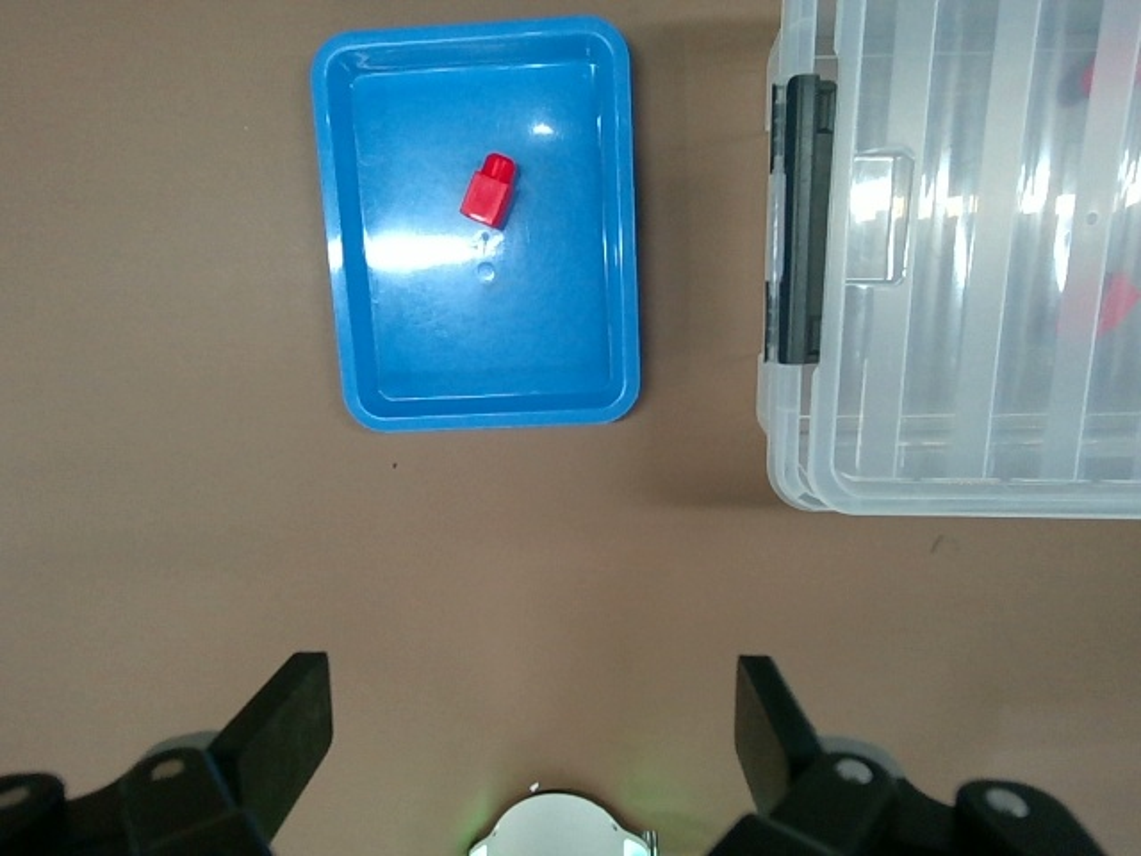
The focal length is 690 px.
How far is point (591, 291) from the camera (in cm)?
61.9
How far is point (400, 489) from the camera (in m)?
0.66
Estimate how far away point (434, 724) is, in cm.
71.0
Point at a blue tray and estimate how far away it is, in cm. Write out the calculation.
Position in the image: (473, 325)
Edge pixels: (327, 233), (633, 218)
Size in pixels = √((633 - 327)² + (233 - 218)²) = 306 px
Actual size ≈ 26.3 cm
Depth = focal length × actual size / size in pixels = 690 × 26.3 / 306 = 59.3 cm
